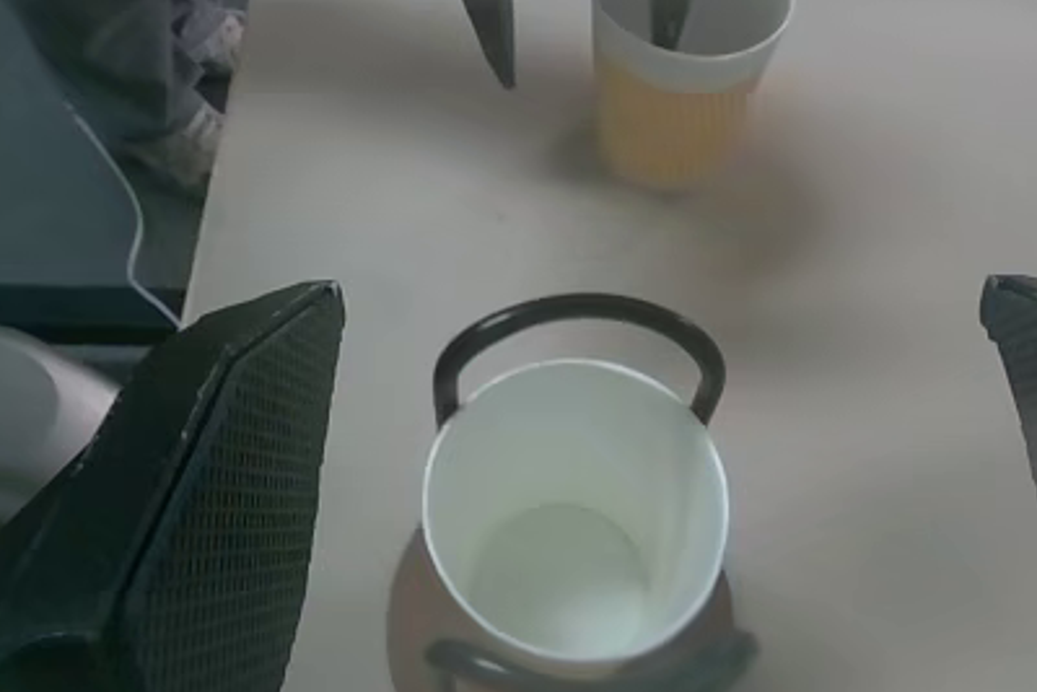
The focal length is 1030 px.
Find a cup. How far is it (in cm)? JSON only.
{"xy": [670, 102], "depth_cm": 36.6}
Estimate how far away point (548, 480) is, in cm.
31.1
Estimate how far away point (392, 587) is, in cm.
31.1
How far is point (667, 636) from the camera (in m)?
0.221
